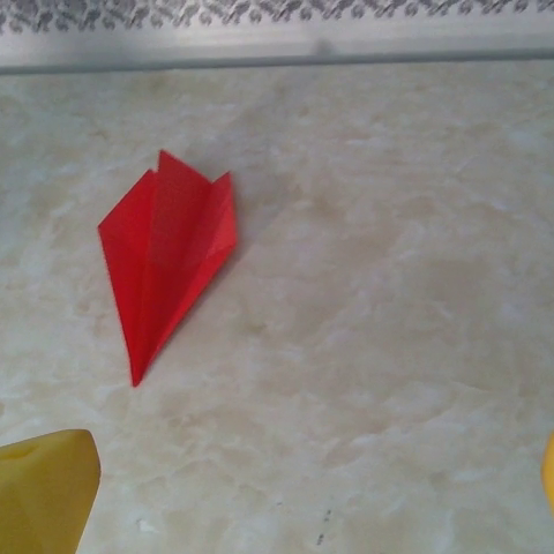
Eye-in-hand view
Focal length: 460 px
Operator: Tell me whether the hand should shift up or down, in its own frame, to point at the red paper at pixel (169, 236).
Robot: down
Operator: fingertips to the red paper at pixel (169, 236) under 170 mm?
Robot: nope
